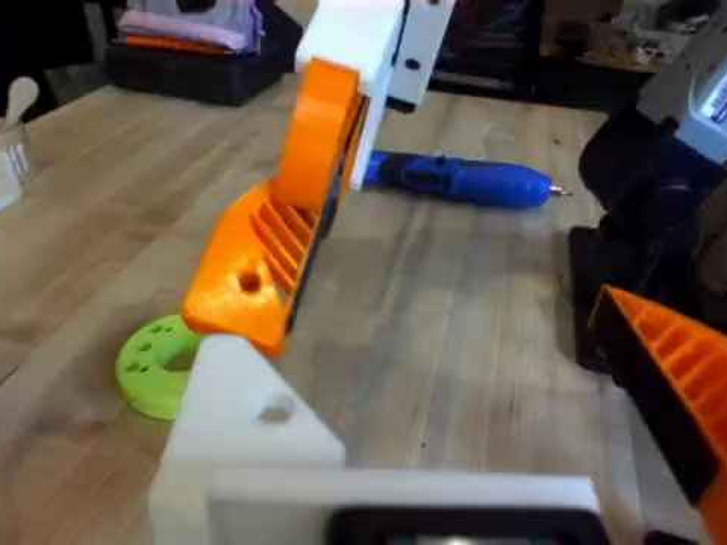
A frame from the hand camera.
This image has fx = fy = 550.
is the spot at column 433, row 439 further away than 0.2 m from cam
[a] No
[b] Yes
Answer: b
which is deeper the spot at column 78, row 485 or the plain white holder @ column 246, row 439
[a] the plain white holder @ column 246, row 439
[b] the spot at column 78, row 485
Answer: b
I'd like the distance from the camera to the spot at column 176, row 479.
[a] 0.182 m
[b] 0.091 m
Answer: b
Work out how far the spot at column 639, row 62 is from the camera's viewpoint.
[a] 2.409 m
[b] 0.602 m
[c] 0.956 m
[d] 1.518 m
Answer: d
